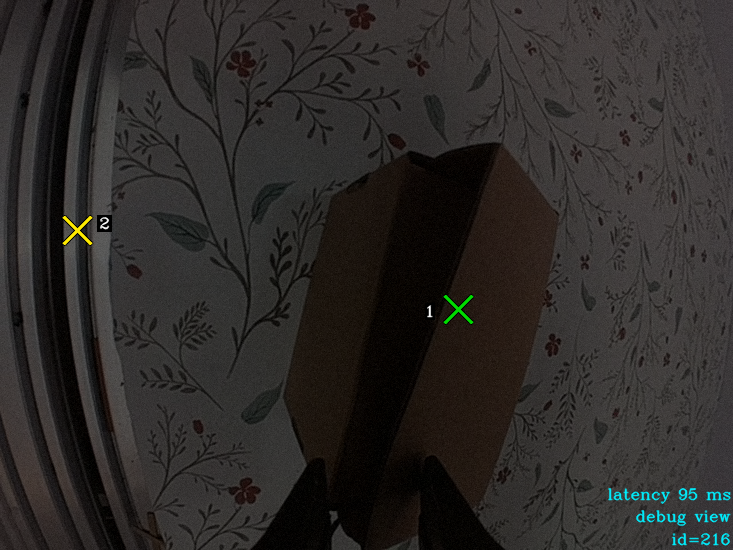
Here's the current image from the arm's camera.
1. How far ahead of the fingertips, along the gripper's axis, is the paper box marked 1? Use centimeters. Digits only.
1.8
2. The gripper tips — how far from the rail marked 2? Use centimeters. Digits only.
19.3
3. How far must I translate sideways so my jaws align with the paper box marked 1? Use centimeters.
right: 2.1
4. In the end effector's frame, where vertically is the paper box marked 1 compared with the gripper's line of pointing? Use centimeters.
up: 4.0
